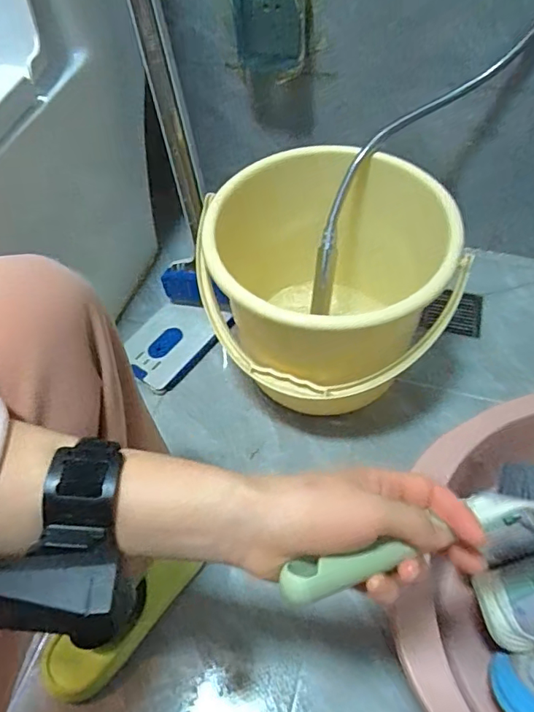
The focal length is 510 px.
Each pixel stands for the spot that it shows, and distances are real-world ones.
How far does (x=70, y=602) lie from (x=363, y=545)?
147 millimetres

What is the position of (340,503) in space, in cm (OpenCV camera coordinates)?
(3.8, 7.8, 27.0)

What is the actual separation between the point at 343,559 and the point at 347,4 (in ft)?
2.663

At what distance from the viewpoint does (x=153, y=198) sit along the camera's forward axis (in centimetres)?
112.6

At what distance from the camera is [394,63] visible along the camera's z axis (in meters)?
0.846

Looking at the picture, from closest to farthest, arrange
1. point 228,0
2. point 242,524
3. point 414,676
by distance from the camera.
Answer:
point 242,524
point 414,676
point 228,0

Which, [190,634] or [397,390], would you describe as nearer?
[190,634]

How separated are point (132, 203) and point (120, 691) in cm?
92.7

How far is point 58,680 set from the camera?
0.584m

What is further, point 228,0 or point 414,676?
point 228,0

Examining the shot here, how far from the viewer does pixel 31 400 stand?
0.336 meters

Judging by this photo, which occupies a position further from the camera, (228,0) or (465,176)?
(465,176)

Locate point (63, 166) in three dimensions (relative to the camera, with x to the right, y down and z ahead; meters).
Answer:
(-0.414, -0.384, 1.044)

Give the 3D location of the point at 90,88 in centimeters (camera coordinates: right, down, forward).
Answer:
(-32.6, -49.5, 95.3)

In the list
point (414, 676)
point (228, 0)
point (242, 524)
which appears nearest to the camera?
point (242, 524)

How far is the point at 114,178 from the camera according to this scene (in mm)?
1102

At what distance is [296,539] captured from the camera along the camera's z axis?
265 millimetres

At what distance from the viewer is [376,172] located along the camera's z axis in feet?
2.372

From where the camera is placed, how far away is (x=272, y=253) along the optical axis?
86.6 cm

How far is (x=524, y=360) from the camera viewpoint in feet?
2.704

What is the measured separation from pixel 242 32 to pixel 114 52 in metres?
0.246

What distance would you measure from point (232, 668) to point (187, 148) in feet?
2.930

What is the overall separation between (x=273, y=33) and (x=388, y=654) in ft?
2.899
